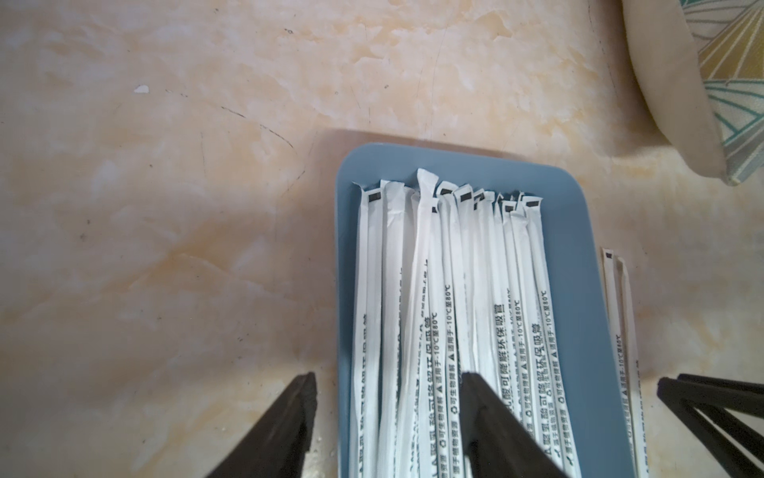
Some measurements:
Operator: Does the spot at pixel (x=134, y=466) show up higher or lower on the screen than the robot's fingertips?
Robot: Lower.
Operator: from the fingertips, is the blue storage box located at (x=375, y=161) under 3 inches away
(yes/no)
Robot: No.
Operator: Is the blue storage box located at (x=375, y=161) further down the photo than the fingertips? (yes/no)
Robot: No.
